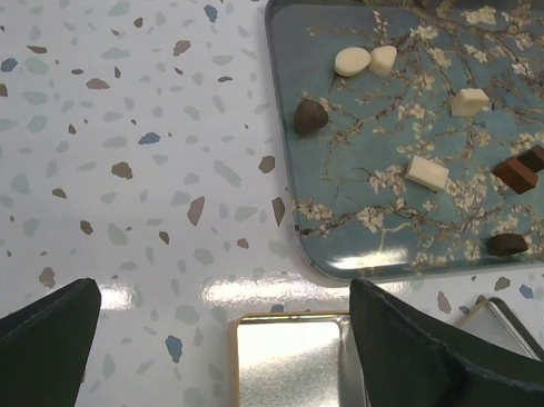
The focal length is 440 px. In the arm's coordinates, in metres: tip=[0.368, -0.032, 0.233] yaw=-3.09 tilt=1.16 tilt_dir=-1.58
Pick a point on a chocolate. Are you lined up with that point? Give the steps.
Chocolate: at (309, 117)
Where the gripper would land if lowered straight down: (197, 327)
Error right in the image ~ 0.095 m
Error up in the image ~ 0.184 m
Image right, in the arm's axes = (cos(yaw), sin(yaw)) = (cos(-3.09), sin(-3.09)) = (-0.999, -0.052)
Image up, in the arm's axes = (-sin(yaw), cos(yaw)) = (0.052, -0.999)
Move = error right * image right + error up * image up = 0.095 * (-0.999, -0.052) + 0.184 * (0.052, -0.999) = (-0.085, -0.189) m
New position = tip + move = (0.368, -0.032) + (-0.085, -0.189) = (0.283, -0.221) m
Length of the move = sqrt((-0.085)**2 + (-0.189)**2) = 0.207 m
Lined up (within 0.02 m)? 0.207 >= 0.02, so no
